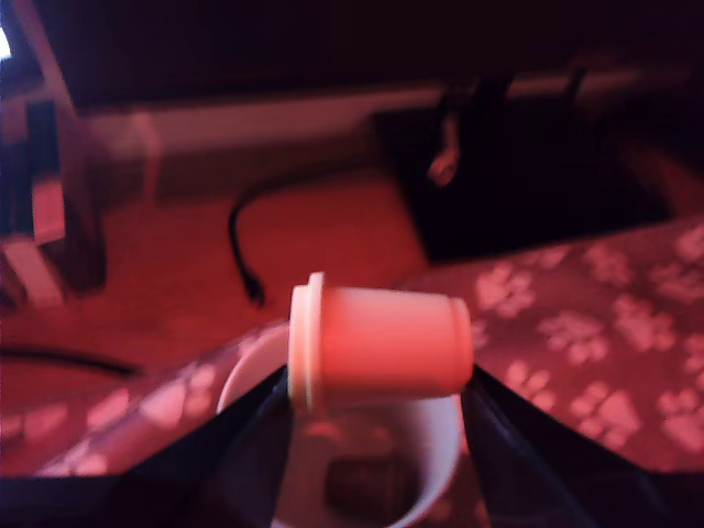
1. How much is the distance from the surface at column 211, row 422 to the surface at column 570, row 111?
about 42.4 centimetres
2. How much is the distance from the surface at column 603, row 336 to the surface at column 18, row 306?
about 32.5 centimetres
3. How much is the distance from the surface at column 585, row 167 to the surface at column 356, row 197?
about 17.3 centimetres
